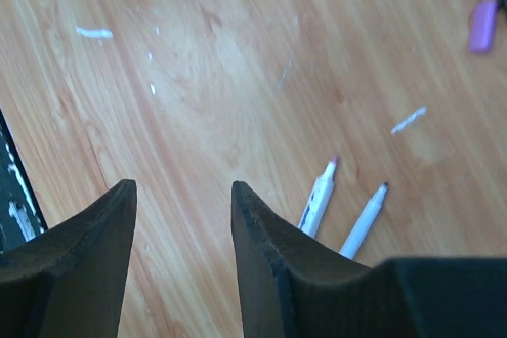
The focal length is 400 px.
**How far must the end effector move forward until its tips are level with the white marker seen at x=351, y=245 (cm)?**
Approximately 4.0 centimetres.

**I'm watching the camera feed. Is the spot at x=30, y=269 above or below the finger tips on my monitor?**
In the image, the spot at x=30, y=269 is below the finger tips.

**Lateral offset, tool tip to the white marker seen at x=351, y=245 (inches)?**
My estimate is 4.4 inches right.

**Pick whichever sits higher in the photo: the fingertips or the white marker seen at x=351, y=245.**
In the photo, the fingertips appear higher than the white marker seen at x=351, y=245.

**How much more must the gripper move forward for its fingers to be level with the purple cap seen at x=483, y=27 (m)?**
The purple cap seen at x=483, y=27 is 0.134 metres ahead.

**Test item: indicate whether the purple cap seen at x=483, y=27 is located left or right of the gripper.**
right

